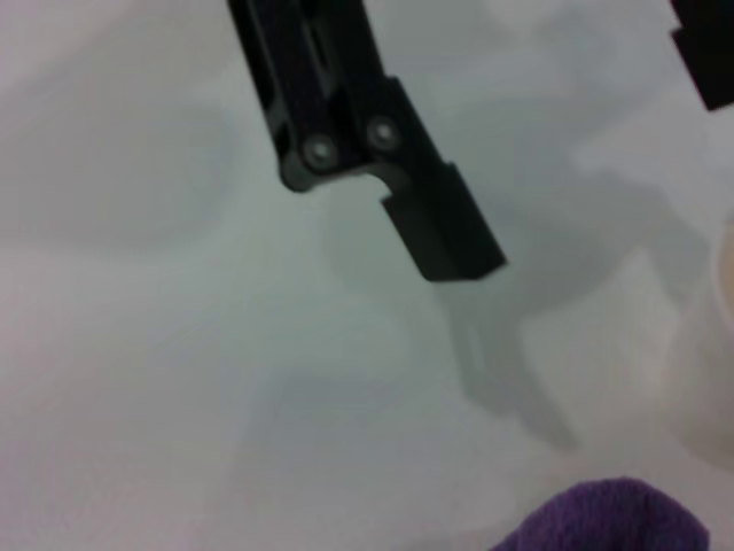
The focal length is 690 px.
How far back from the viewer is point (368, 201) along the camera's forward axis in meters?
0.285

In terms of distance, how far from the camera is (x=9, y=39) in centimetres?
32.2

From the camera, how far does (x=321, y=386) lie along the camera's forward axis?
0.252 meters

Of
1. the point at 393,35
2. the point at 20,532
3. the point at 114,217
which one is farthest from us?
the point at 393,35

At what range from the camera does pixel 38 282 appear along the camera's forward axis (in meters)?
0.270

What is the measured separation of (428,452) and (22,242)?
17.9cm

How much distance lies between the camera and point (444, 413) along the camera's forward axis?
24.6cm

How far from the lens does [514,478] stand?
0.236 meters

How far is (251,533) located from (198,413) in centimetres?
4.5

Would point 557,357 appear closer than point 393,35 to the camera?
Yes

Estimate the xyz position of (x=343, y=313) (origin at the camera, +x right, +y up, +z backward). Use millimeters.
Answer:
(-12, -14, -264)

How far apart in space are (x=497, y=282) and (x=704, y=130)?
11.5 cm

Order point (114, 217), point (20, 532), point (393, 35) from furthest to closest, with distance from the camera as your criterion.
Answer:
point (393, 35) > point (114, 217) > point (20, 532)

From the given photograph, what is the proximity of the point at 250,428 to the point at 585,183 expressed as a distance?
164 mm

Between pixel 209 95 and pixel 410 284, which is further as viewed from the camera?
pixel 209 95

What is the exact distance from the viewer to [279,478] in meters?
0.238

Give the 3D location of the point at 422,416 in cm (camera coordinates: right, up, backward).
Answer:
(1.7, -4.9, -24.6)

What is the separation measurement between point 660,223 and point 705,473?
0.096 metres

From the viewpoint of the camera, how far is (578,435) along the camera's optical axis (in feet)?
0.793

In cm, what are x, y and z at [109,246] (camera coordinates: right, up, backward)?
(-10.5, 1.2, -27.7)

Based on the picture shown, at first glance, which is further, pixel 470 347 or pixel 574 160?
pixel 574 160

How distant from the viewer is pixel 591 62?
1.026 ft

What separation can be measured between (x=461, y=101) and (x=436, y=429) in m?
0.145
